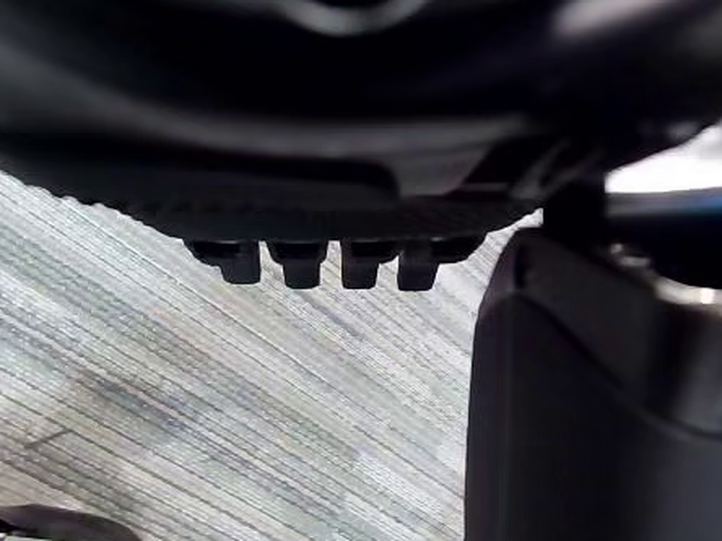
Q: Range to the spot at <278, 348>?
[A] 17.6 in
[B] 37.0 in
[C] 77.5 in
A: [A]
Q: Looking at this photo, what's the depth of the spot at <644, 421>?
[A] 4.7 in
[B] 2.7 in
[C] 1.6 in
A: [C]
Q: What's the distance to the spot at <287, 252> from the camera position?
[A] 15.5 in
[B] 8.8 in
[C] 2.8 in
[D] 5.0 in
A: [D]
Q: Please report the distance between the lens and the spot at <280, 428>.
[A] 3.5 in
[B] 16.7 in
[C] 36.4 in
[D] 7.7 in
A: [B]
